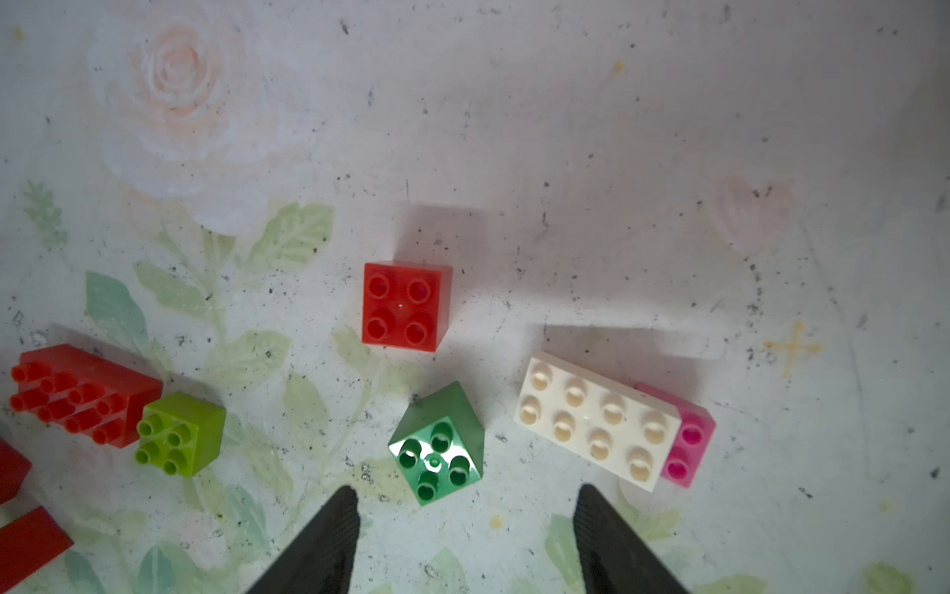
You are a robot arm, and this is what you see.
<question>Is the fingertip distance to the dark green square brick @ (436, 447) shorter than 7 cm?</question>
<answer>yes</answer>
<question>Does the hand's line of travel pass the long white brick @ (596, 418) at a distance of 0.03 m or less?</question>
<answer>no</answer>
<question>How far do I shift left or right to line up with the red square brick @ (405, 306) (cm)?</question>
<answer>From here, 2.6 cm left.</answer>
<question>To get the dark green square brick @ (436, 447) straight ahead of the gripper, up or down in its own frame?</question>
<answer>It's down in the gripper's frame.</answer>
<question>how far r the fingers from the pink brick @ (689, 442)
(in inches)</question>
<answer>That's about 4.2 in.</answer>
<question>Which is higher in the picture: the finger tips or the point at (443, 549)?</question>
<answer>In the picture, the finger tips appear higher than the point at (443, 549).</answer>
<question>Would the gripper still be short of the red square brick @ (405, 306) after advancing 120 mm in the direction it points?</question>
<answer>no</answer>
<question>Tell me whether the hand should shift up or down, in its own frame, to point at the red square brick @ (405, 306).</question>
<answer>Move up.</answer>
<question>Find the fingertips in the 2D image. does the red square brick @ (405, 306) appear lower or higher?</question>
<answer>The red square brick @ (405, 306) is higher in the 2D image.</answer>
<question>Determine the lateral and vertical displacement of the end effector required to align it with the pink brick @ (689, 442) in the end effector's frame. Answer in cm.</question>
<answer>Move 9.5 cm right and 2.4 cm down.</answer>
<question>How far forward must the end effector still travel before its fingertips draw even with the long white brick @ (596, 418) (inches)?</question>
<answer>1.9 in or so.</answer>
